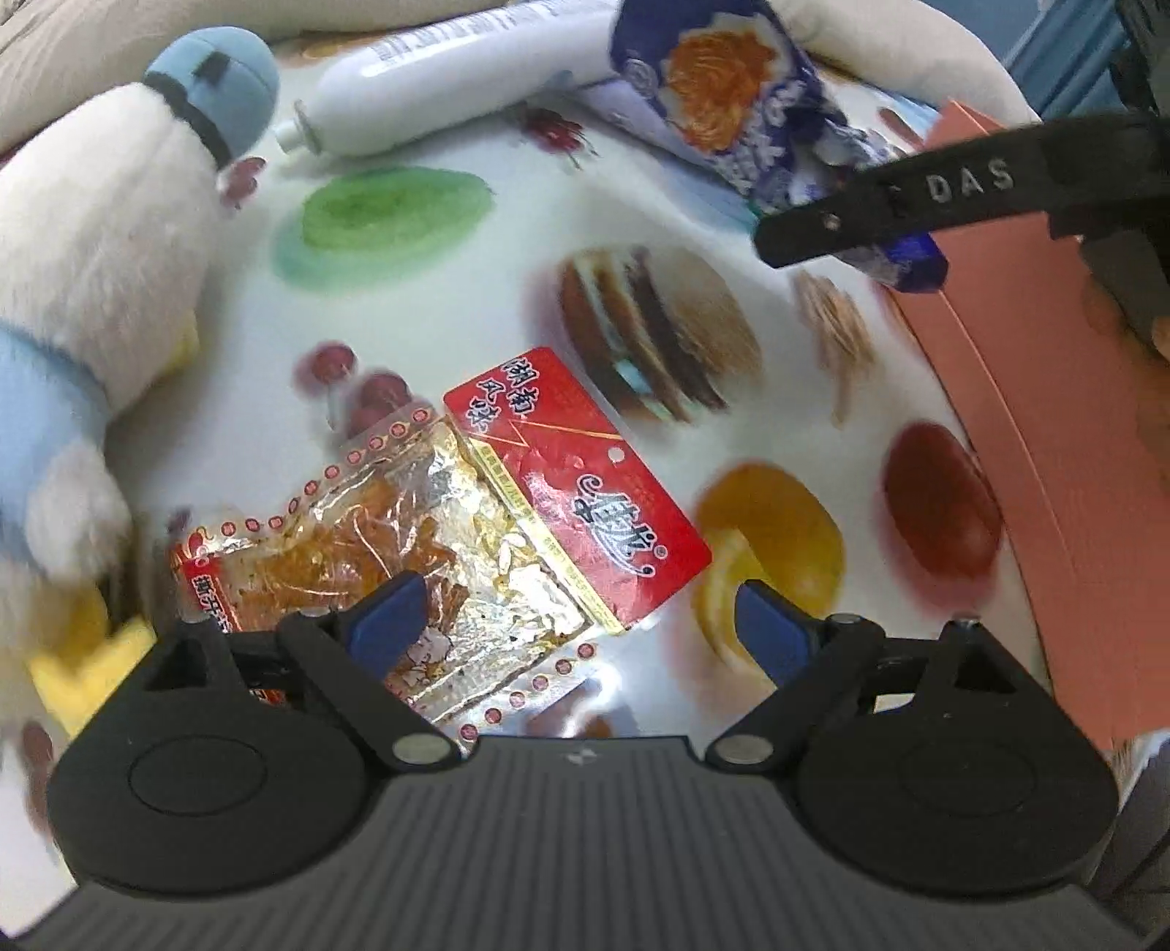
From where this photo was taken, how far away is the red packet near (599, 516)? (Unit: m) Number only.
0.19
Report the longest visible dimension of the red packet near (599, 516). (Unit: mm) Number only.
104
